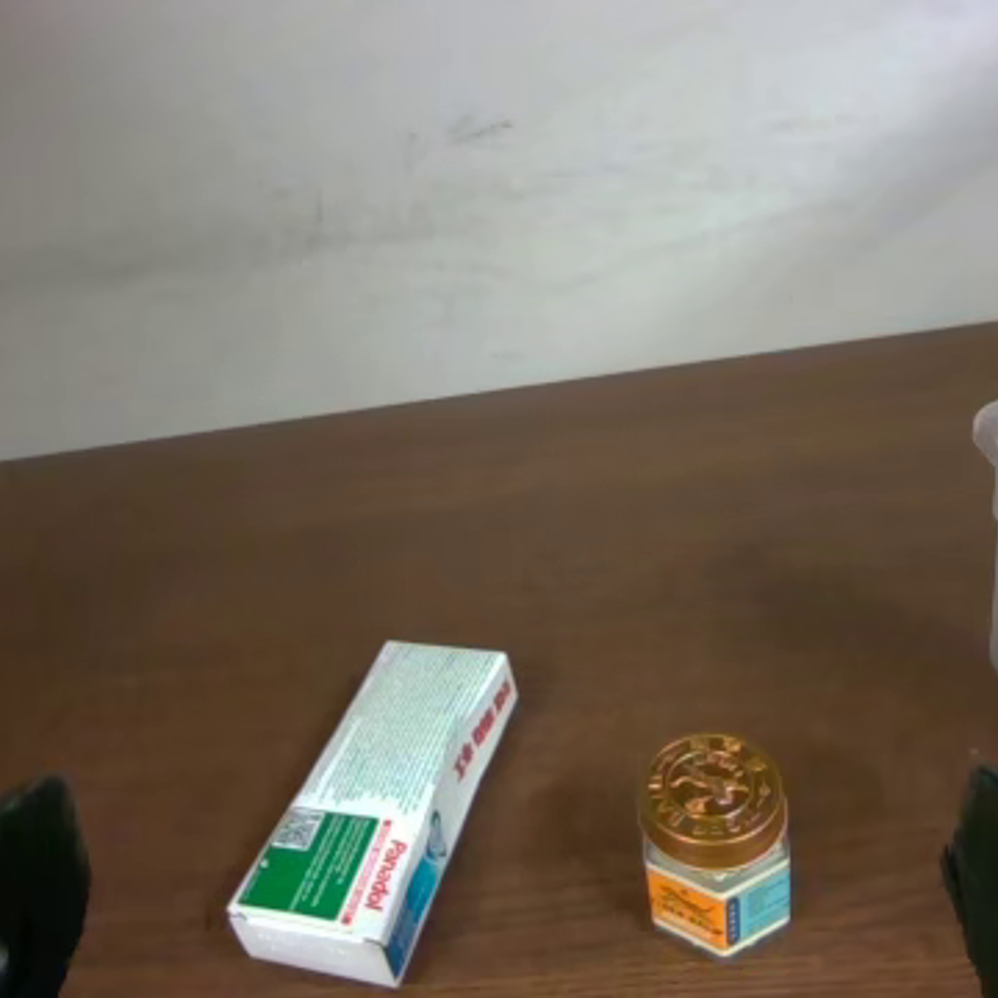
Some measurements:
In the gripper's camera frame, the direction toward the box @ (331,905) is down.
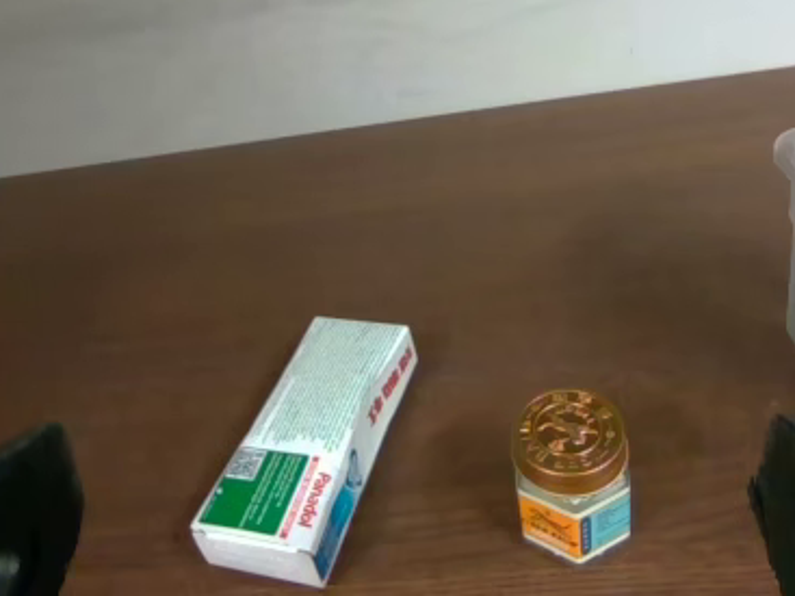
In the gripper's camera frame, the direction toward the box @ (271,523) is down.
